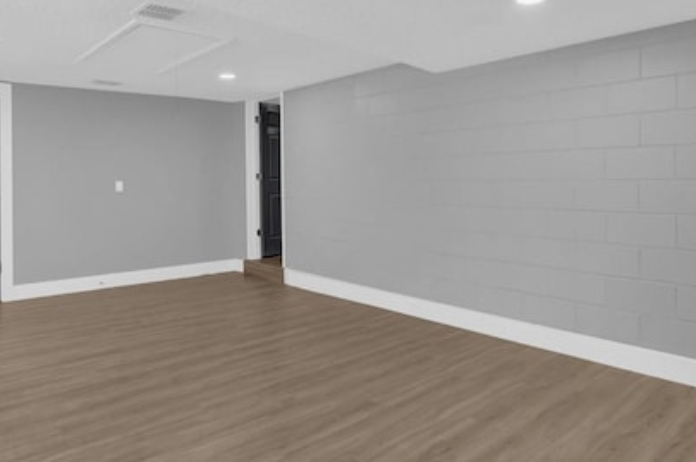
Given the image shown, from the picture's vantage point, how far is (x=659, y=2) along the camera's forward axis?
268cm

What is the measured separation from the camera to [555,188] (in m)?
3.76

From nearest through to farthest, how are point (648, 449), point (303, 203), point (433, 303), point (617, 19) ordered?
point (648, 449) → point (617, 19) → point (433, 303) → point (303, 203)

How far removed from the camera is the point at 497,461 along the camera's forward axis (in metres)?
2.39

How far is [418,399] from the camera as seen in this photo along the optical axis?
306cm

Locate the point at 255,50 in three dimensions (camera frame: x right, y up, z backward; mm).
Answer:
(-795, 1575, -4265)

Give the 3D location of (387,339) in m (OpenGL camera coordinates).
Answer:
(0.34, -0.88, -4.23)

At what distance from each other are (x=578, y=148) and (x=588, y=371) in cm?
160

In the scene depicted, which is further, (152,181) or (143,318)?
(152,181)

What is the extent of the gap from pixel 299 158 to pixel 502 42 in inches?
126

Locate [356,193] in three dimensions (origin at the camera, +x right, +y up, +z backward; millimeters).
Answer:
(110, 430, -5455)

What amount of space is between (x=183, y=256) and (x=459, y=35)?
16.7 feet

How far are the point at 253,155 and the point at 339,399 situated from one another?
15.7 ft

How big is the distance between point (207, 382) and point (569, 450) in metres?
2.22

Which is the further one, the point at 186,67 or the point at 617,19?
the point at 186,67

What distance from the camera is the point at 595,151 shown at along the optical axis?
3.50 m

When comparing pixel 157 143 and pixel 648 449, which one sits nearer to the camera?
pixel 648 449

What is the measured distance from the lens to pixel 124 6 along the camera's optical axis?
124 inches

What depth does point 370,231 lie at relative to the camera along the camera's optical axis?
210 inches

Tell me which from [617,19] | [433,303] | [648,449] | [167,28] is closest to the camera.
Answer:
[648,449]

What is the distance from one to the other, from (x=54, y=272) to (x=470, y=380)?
510 cm

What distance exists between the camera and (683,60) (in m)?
3.00

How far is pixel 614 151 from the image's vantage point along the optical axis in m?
3.40
